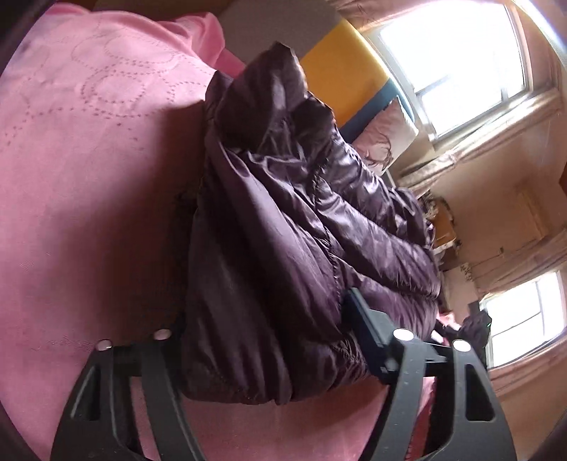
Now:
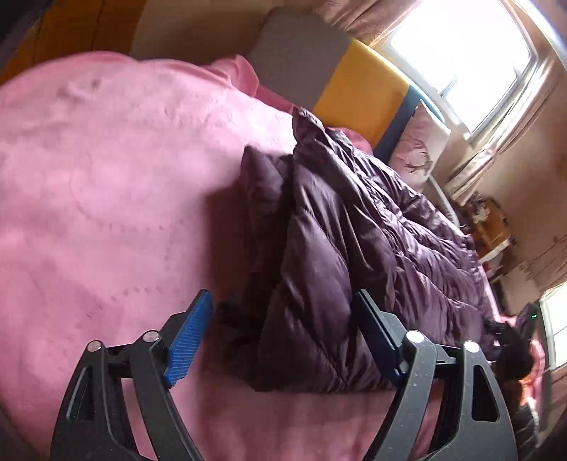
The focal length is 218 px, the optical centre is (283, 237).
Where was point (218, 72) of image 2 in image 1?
[178, 30]
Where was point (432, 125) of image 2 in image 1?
[402, 123]
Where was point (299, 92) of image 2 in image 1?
hidden
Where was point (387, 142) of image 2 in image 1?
[347, 131]
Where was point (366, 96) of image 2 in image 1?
[338, 81]
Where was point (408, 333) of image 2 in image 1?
on the gripper
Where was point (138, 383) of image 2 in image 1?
on the gripper
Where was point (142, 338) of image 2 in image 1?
on the gripper
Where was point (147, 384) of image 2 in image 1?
on the gripper
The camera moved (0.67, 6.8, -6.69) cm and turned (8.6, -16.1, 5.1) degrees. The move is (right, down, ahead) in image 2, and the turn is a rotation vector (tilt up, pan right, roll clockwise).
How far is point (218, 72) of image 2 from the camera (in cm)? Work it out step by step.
Match in image 1: (178, 30)
Lens distortion: too large to triangulate
Depth by eye ≈ 47.1 cm
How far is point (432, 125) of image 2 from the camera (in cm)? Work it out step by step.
Match in image 1: (402, 123)
Lens distortion: too large to triangulate
Depth by eye ≈ 81.0 cm
